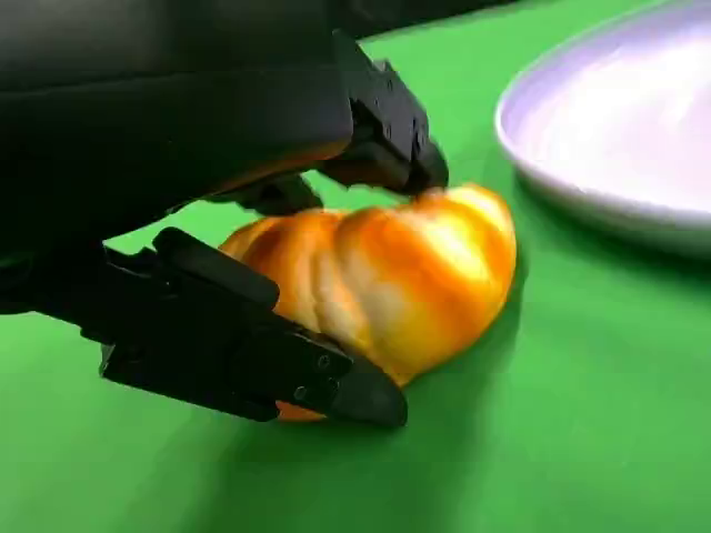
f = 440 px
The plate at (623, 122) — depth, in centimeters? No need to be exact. 19
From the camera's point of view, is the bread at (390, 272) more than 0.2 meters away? no
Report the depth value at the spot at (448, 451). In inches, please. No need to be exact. 4
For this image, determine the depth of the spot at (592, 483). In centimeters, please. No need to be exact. 9
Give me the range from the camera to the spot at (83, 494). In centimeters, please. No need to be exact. 13
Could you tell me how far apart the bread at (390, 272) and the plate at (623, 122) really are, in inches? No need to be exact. 6
